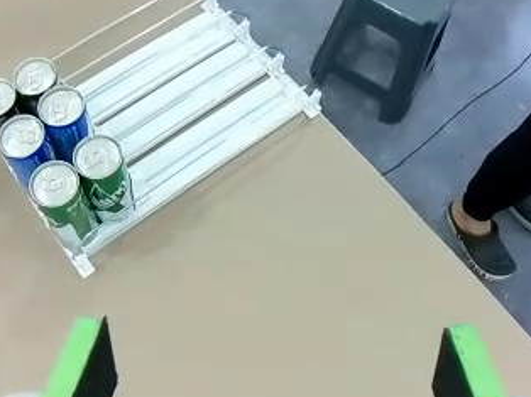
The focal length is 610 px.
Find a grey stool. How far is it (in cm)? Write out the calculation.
Position in the image: (389, 24)
Opposite edges: (339, 7), (435, 54)
Span in the image = √((435 − 339)² + (54 − 7)²) = 107 px
True span ≈ 29.5 cm
Depth = focal length × true span ÷ span in the image = 610 × 29.5 ÷ 107 = 168.2 cm
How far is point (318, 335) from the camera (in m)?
0.684
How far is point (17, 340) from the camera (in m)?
0.650
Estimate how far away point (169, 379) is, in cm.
64.8
